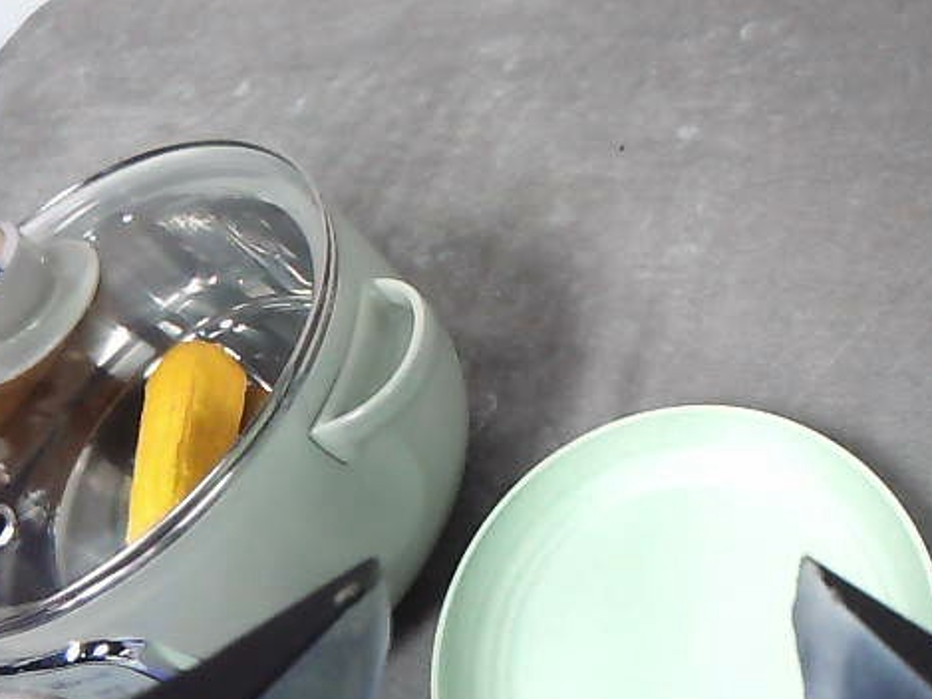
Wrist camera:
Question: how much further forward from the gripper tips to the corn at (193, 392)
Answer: approx. 282 mm

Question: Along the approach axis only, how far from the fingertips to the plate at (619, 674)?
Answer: approx. 181 mm

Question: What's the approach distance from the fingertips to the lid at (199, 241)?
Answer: approx. 320 mm

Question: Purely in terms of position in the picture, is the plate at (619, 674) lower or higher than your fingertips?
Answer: lower

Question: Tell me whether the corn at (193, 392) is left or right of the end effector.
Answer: left

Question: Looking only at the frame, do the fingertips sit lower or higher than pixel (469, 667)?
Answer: higher

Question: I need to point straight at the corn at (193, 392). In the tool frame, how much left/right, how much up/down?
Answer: 187 mm to the left, then 74 mm down

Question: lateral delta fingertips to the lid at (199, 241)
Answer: 189 mm to the left

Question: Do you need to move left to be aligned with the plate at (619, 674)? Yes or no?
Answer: no

